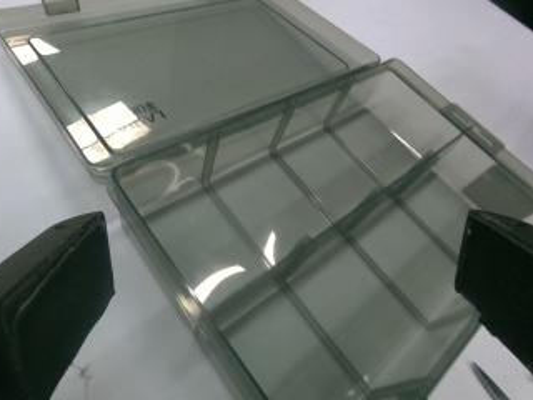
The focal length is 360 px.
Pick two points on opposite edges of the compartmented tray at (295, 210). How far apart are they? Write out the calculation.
Physical size: about 13.4 cm
Opposite edges: (279, 100), (442, 371)
Size in the image = sqrt((442 - 279)^2 + (371 - 100)^2) = 316 px
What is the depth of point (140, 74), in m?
0.224
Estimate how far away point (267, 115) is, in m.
0.182
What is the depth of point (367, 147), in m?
0.239
